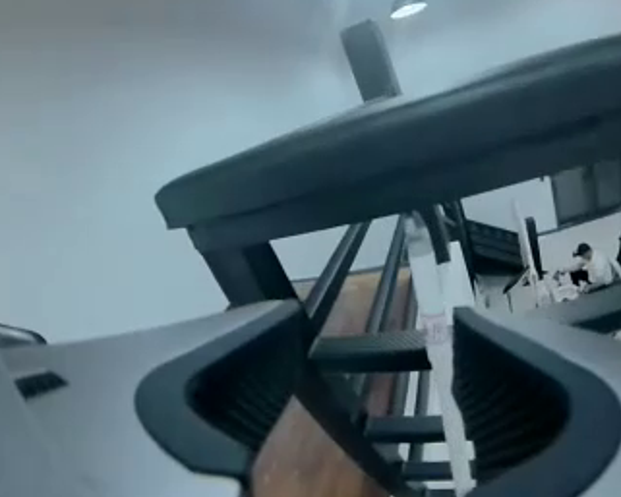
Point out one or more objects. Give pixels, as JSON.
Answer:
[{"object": "broom handle", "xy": [432, 345]}]

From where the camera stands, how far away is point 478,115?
0.137m

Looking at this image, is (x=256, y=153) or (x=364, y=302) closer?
(x=256, y=153)

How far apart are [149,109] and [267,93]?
53.14 inches

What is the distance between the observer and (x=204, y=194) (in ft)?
0.809

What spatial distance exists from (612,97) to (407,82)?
216.44 inches

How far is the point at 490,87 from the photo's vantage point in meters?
0.128

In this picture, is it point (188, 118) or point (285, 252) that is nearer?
point (188, 118)

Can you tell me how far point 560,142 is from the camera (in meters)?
0.128

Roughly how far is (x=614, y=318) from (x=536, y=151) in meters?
0.187

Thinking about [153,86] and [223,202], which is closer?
[223,202]

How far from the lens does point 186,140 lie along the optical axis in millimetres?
1911

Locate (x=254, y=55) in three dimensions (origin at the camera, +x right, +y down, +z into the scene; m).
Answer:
(-0.643, -1.840, 2.504)

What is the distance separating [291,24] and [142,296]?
3.463m

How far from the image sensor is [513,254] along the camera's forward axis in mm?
4136

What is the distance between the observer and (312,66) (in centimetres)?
347.8

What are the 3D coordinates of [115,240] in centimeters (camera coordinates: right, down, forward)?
(-103.9, 0.8, 152.1)

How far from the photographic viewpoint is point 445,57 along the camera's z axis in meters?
3.993
